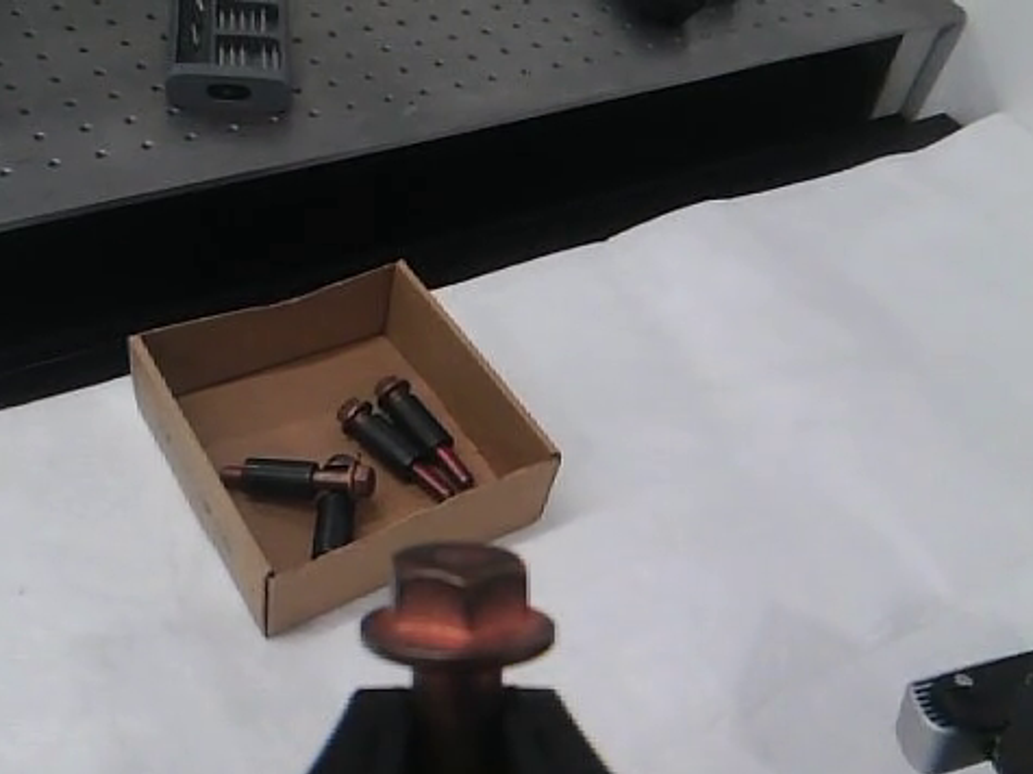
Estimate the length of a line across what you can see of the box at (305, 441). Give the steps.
Physical size ≈ 15.5 cm
Edges: (187, 493), (486, 363)
Size in the image = sqrt((486 - 187)^2 + (493 - 363)^2) = 326 px
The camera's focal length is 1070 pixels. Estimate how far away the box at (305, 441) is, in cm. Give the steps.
Distance from the camera = focal length * physical size / size in the image = 1070 * 15.5 / 326 = 50.9 cm
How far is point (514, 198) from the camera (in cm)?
69.9
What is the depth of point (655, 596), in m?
0.509
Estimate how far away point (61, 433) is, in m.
0.524
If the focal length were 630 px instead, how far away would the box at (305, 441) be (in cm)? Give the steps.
Distance from the camera = focal length * physical size / size in the image = 630 * 15.5 / 326 = 30.0 cm
